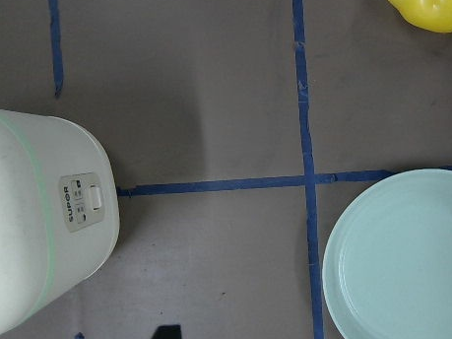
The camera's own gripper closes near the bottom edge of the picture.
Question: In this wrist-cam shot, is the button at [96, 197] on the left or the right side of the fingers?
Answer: left

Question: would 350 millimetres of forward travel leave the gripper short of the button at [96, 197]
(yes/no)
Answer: no

